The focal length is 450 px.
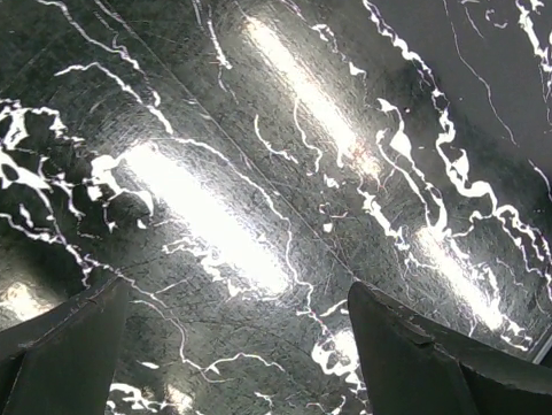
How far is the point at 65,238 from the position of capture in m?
0.23

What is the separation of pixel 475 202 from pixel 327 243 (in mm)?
138

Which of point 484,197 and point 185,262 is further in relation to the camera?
point 484,197

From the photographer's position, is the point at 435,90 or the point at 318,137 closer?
the point at 318,137

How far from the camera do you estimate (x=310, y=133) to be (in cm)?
28.9

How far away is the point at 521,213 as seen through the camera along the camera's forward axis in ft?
1.28

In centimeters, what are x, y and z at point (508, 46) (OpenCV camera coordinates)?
(17.5, -12.1, 35.7)

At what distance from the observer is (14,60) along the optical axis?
21.0 cm

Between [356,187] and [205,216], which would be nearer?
[205,216]

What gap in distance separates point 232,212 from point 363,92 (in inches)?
4.66

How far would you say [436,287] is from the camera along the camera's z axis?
1.173 ft

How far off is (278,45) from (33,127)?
14.5 centimetres

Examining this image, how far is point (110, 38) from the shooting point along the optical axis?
0.751 feet

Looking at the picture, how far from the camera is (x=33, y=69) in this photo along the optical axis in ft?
0.70

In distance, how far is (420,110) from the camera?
0.33 m

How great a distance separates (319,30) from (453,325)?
10.01 inches

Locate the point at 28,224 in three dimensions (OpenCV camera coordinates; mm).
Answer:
(-128, 9, 221)

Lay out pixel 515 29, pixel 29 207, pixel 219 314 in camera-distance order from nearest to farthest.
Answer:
pixel 29 207 → pixel 219 314 → pixel 515 29

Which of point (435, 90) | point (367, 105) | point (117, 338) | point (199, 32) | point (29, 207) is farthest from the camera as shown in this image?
point (435, 90)

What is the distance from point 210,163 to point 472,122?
20.9 centimetres

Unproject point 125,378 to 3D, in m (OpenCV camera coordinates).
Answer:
(-0.089, 0.101, 0.253)

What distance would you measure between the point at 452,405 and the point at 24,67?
0.748 ft

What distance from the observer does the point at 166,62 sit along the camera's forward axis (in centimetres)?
24.3
